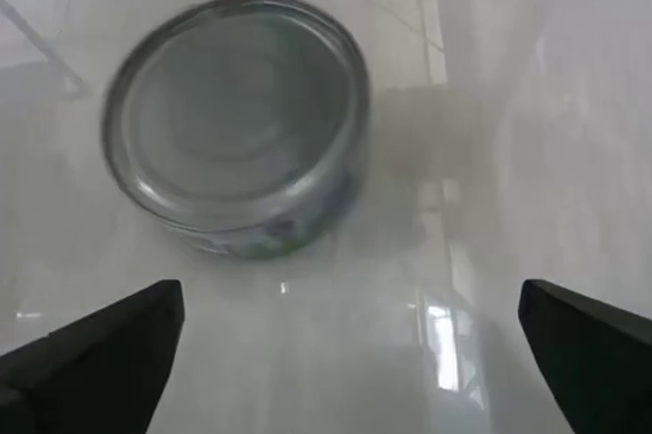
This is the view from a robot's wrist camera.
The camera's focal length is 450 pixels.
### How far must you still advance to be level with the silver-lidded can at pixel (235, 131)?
3.8 centimetres

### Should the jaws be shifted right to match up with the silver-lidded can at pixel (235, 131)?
No

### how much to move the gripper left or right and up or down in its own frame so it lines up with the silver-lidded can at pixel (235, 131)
Left: 3.3 centimetres / up: 3.4 centimetres

